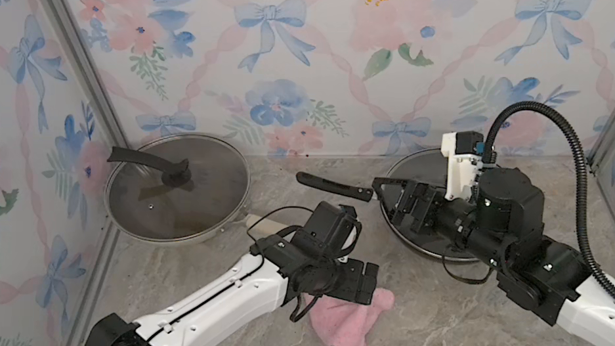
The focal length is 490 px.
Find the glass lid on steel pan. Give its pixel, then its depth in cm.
(166, 186), 103.7 cm
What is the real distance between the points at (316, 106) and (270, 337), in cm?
54.1
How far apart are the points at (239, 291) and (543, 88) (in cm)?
89.2
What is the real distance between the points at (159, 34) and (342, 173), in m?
0.511
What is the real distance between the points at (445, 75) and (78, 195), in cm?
84.4
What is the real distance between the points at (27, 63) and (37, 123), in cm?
10.7
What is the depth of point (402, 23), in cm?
99.7
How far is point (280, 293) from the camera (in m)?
0.584
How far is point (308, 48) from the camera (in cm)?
104.4
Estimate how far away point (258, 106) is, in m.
1.156
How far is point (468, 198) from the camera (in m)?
0.683
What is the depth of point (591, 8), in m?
0.965
